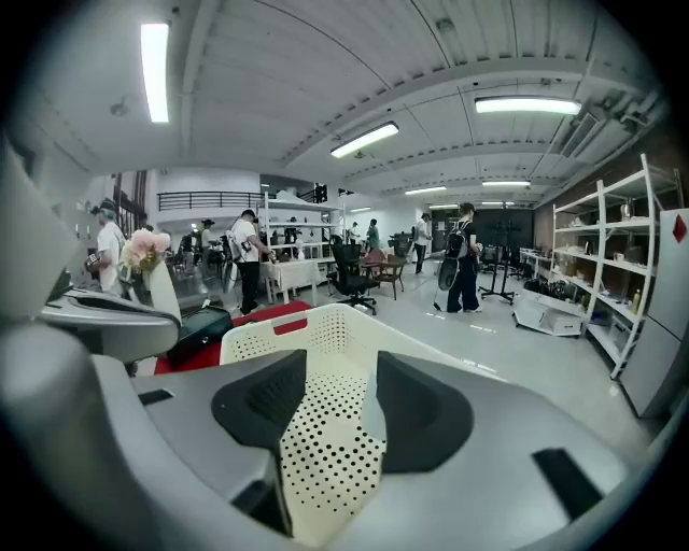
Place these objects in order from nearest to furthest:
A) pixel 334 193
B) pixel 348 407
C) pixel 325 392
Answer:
pixel 348 407
pixel 325 392
pixel 334 193

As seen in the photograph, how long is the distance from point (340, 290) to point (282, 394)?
2162 millimetres

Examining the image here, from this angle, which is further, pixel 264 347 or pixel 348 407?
pixel 264 347

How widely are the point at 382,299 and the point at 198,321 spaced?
2645 mm

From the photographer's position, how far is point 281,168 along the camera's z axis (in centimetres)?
311.2

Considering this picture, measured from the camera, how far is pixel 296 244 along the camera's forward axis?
8.572 feet

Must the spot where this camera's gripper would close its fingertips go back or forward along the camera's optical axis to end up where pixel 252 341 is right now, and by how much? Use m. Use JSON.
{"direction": "forward", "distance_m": 0.159}

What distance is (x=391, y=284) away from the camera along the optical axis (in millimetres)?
3549

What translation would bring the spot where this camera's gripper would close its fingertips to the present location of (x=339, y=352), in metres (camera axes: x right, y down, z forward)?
(-0.006, 0.136, 0.260)

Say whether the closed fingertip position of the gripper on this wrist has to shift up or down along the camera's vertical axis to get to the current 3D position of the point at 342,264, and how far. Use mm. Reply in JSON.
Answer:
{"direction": "up", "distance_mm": 174}

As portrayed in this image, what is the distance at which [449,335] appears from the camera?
5.451 feet

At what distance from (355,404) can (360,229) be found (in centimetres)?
554.2

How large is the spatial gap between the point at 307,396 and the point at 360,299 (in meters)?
2.193

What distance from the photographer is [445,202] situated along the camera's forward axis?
182.63 inches

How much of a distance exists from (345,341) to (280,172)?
4028mm

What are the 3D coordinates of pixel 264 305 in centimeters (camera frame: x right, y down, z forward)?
(-136.3, 53.5, 256.4)

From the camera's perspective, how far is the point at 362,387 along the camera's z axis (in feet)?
0.922

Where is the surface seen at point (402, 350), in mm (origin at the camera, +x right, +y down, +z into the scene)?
(91, 122, 236)

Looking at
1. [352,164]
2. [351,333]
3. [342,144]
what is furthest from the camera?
[352,164]

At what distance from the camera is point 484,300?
7.822 feet

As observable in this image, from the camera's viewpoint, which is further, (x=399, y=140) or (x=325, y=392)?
(x=399, y=140)

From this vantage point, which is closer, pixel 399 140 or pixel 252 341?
pixel 252 341

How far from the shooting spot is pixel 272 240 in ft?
9.636

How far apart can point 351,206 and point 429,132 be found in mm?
3542

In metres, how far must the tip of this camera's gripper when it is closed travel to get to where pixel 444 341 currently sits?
1.970

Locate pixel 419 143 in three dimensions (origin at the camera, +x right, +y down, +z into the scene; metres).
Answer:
(1.373, -2.402, 2.383)

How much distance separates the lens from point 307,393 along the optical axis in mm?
268
